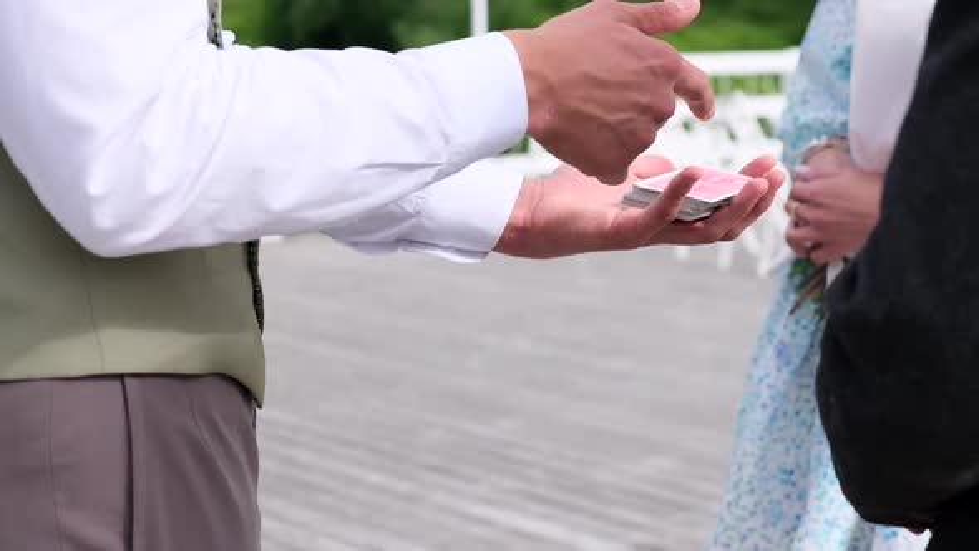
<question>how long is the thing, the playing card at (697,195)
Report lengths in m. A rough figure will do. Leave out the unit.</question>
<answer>0.1</answer>
